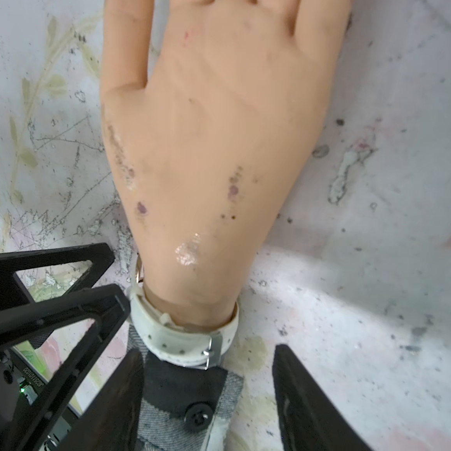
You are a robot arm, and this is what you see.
Q1. Measure the gap from the fingertips to the watch at pixel (183, 340).
Options: 174 mm | 36 mm | 79 mm | 16 mm
A1. 16 mm

